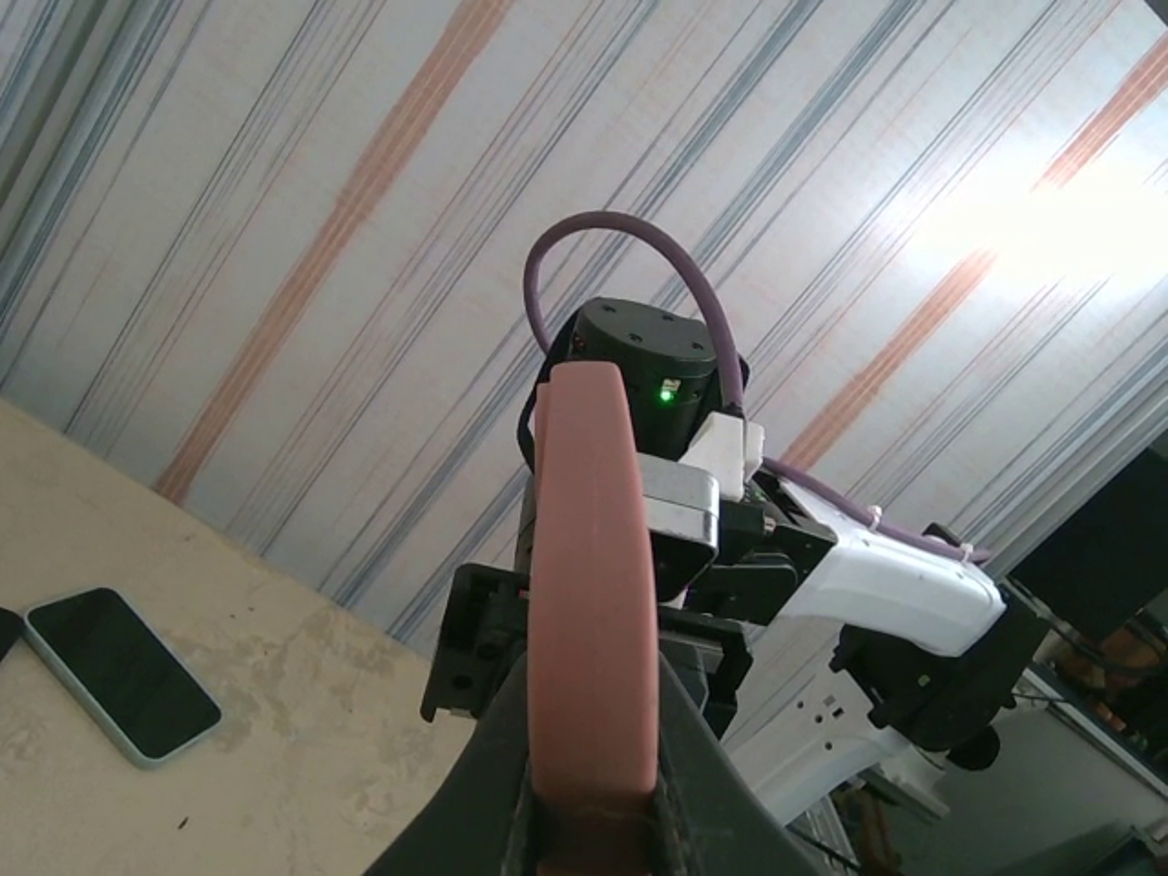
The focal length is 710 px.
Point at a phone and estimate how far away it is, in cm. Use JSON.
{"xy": [95, 643], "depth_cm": 51.9}
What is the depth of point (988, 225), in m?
0.706
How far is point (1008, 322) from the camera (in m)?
0.738
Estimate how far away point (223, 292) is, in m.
0.706
